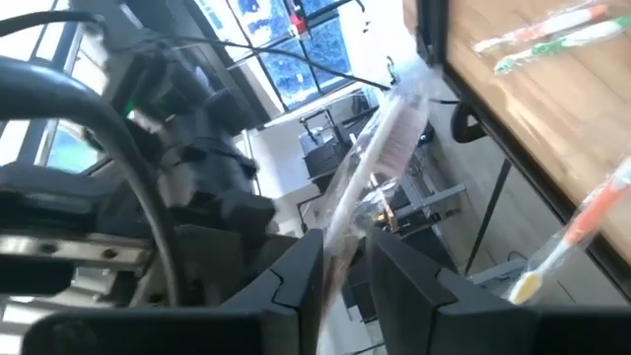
If the camera rolled a full turn around its lens axis, which side of the image would the wrapper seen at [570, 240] be on, right or left?
Answer:
right
Swiping the wrapper away from the gripper: right or left, from the camera's view?
Answer:
right
